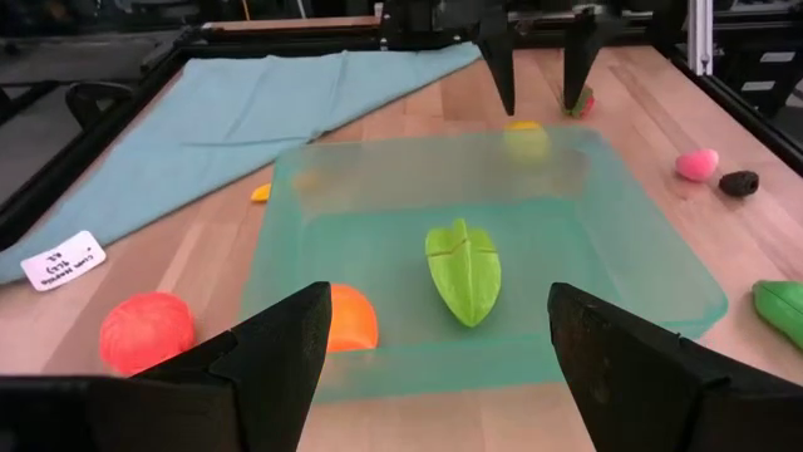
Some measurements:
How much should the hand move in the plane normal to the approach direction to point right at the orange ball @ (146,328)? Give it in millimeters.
left 166 millimeters, down 83 millimeters
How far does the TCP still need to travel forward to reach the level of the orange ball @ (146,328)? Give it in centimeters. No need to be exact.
11 centimeters
